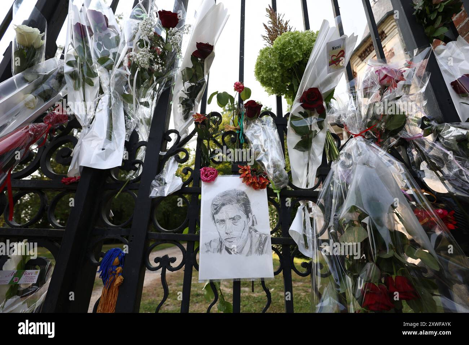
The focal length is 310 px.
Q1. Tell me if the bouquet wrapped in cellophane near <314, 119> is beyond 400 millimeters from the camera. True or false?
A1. True

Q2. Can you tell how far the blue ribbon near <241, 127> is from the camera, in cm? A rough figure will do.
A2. 90 centimeters

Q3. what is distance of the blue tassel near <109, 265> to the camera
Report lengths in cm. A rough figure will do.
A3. 78 centimeters

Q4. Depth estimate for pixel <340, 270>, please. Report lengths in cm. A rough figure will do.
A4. 70 centimeters

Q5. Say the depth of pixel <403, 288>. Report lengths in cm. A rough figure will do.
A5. 64 centimeters

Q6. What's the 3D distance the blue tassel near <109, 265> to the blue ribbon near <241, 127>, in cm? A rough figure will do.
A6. 51 centimeters

